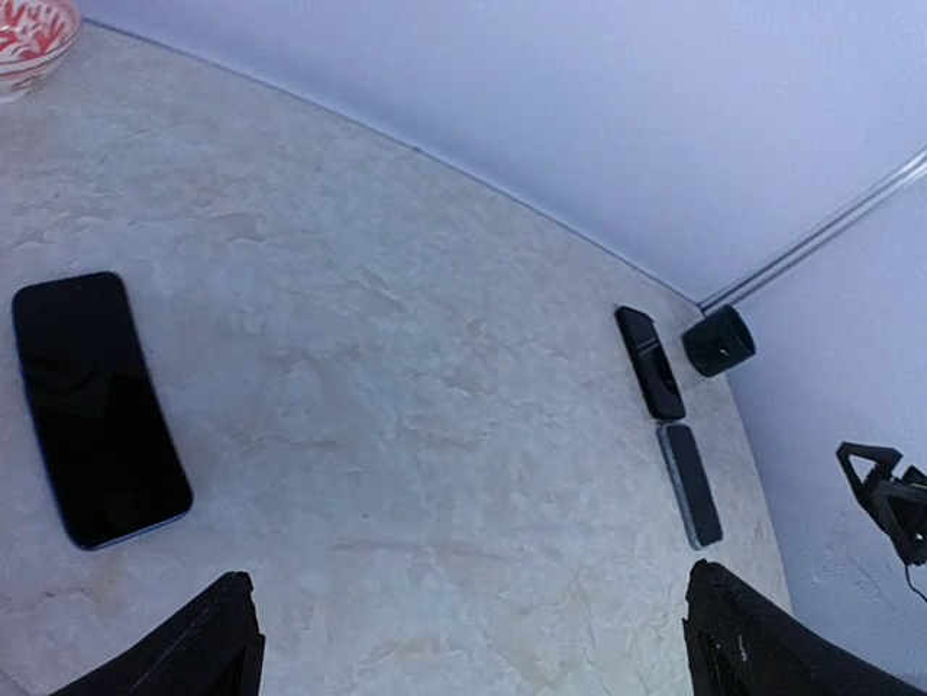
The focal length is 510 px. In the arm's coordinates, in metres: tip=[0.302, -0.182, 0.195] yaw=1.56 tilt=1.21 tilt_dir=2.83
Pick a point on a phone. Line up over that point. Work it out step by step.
Phone: at (118, 479)
Where the gripper would land: (241, 633)
Error right in the image ≈ -0.078 m
Error up in the image ≈ 0.059 m
Image right, in the arm's axes = (cos(yaw), sin(yaw)) = (cos(1.56), sin(1.56)) = (0.011, 1.000)
Image up, in the arm's axes = (-sin(yaw), cos(yaw)) = (-1.000, 0.011)
Move = error right * image right + error up * image up = -0.078 * (0.011, 1.000) + 0.059 * (-1.000, 0.011) = (-0.060, -0.077) m
Goal = tip + move = (0.302, -0.182) + (-0.060, -0.077) = (0.242, -0.259) m
Distance to move = sqrt((-0.060)^2 + (-0.077)^2) = 0.098 m
Lined up before the move (within 0.02 m)? 0.098 >= 0.02, so no
